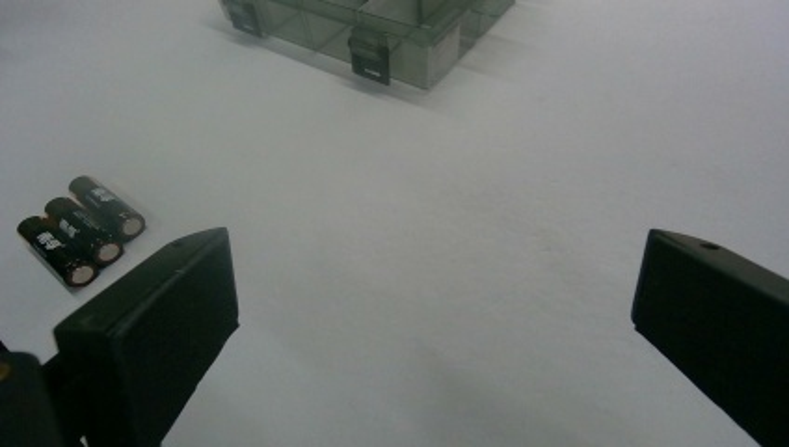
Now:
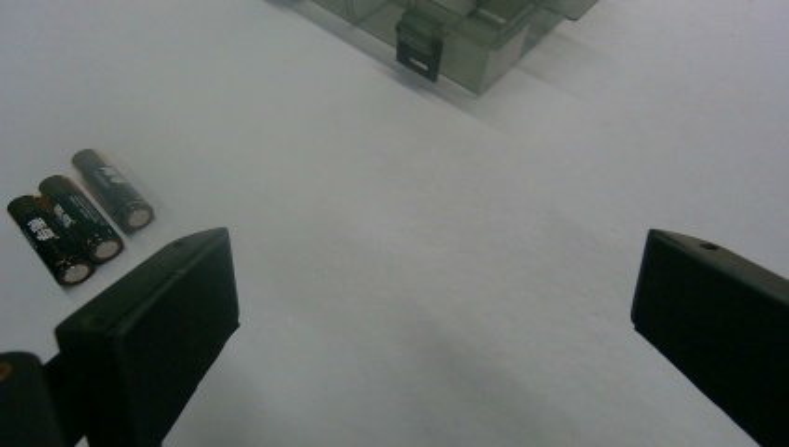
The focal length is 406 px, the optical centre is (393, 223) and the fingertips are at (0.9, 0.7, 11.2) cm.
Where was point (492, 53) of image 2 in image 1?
[430, 49]
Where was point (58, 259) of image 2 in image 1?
[66, 262]
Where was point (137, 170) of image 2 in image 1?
[127, 190]
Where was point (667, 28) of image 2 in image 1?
[582, 21]
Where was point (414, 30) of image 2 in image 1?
[363, 42]
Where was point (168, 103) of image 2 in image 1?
[152, 133]
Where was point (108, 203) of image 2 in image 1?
[101, 218]
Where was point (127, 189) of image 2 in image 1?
[118, 203]
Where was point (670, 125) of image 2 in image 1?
[596, 95]
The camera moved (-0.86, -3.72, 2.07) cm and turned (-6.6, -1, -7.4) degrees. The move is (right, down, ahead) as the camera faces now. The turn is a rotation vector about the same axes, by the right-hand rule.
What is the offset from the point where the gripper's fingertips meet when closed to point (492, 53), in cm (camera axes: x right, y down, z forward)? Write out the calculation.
Same point in image 1: (430, 49)
Lens distortion: small
With the camera's turn undone = (430, 49) rotated by (6.6, 1, 7.4) degrees = (466, -3)
Disparity in y = -3 - 53 = -56 px
Pixels from centre = -3 - 223 = -226 px
Depth = (focal length · move down - pixels from centre · move ahead) / disparity = (406 · (-3.72) - (-226) · 2.07) / (-56) = (-1510.32 - (-467.82)) / (-56) = -1042.5 / (-56) = 18.6 cm
Right of the camera = (x - centre x) · depth / focal length = (492 - 393) · 18.6 / 406 = 4.5 cm
Down from the camera = (y - centre y) · depth / focal length = (53 - 223) · 18.6 / 406 = -7.8 cm
Offset = (right, down, depth) - fingertips = (4.5, -7.8, 18.6) - (0.9, 0.7, 11.2) = (3.6, -8.5, 7.4) cm
Would the fingertips close on that exact spot? no
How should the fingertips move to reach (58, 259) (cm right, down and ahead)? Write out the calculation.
Same point in image 1: (66, 262)
Lens distortion: small
With the camera's turn undone = (66, 262) rotated by (6.6, 1, 7.4) degrees = (78, 174)
Disparity in y = 174 - 259 = -85 px
Pixels from centre = 174 - 223 = -49 px
Depth = (focal length · move down - pixels from centre · move ahead) / disparity = (406 · (-3.72) - (-49) · 2.07) / (-85) = (-1510.32 - (-101.43)) / (-85) = -1408.89 / (-85) = 16.6 cm
Right of the camera ≈ -13.9 cm
Down from the camera ≈ 1.5 cm
Offset = (right, down, depth) - fingertips = (-13.9, 1.5, 16.6) - (0.9, 0.7, 11.2) = (-14.8, 0.8, 5.4) cm
Would the fingertips close on that exact spot? no
